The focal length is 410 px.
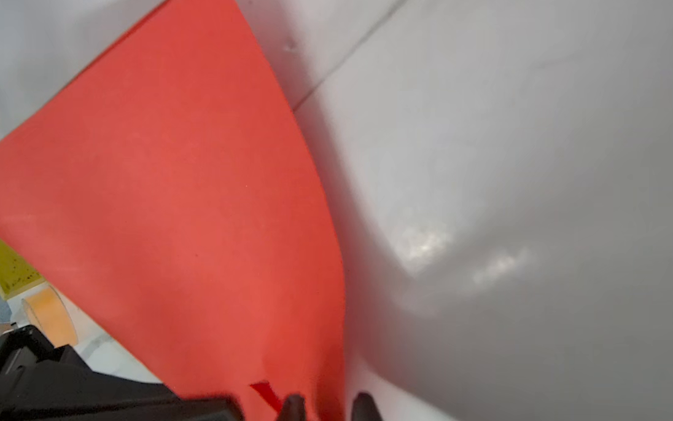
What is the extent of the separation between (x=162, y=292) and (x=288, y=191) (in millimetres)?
55

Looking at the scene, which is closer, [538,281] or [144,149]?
[538,281]

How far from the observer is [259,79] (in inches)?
3.20

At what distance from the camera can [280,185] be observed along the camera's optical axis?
0.294ft

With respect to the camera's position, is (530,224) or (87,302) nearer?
(530,224)

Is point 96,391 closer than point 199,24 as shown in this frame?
No

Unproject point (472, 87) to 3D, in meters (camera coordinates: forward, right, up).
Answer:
(0.064, 0.021, 0.018)

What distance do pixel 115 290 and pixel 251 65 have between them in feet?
0.258

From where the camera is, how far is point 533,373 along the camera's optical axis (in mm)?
79

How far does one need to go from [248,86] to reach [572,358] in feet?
0.247

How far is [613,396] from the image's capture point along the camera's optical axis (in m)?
0.072

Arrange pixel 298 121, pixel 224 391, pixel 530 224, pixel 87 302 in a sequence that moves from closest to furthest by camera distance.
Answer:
pixel 530 224, pixel 298 121, pixel 87 302, pixel 224 391

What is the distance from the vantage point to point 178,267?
0.368ft

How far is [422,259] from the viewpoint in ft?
0.278

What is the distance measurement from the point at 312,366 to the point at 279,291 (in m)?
0.021

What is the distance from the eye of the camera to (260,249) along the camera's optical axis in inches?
4.01

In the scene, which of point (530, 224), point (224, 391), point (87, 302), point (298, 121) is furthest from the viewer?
point (224, 391)

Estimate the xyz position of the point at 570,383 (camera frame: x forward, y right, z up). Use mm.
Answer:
(75, 41, -28)

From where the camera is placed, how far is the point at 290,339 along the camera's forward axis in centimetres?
11.5

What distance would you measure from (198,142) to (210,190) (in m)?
0.011

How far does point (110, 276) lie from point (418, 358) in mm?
87

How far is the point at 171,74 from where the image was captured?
8.4cm

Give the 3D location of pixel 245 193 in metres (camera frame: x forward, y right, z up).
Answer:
(0.094, -0.021, 0.004)
